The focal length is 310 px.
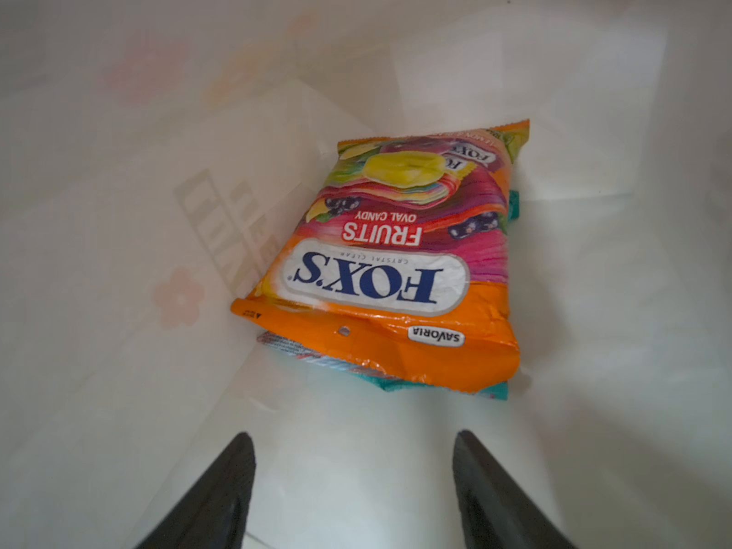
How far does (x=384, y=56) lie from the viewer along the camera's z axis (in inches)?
7.48

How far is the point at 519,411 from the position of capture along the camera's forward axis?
7.04 inches

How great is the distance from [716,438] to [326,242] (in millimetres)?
207

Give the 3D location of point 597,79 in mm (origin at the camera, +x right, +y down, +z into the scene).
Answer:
(135, -106, 184)

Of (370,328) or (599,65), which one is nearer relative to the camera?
(370,328)

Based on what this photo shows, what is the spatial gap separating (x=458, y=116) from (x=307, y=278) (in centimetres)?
14.8

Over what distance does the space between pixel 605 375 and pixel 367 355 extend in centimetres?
13.1

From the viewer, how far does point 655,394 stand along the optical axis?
0.160m

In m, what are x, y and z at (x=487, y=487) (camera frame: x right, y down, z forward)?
(0.028, 0.047, 0.073)

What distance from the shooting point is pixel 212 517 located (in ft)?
0.223

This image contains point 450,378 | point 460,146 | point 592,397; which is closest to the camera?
point 450,378

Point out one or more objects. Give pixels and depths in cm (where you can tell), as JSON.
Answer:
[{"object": "teal snack", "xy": [392, 384]}, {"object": "orange-pink snack", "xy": [396, 266], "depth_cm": 16.7}]

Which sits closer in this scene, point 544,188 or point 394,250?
point 394,250

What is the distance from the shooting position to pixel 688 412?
15.3 centimetres

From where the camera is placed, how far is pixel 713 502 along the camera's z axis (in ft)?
0.461

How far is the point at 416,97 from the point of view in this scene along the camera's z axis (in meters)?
0.209

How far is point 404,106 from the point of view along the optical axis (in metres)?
0.214

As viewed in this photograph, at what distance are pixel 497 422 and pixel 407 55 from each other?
211mm
